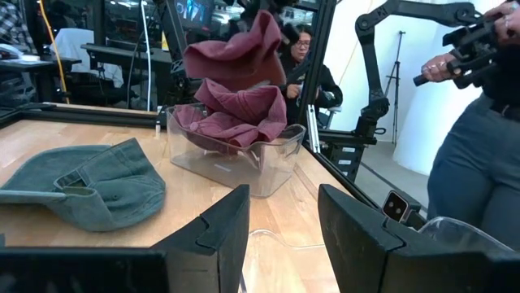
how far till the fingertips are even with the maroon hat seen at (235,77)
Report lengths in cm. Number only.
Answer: 43.9
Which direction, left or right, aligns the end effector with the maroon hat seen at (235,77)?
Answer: left
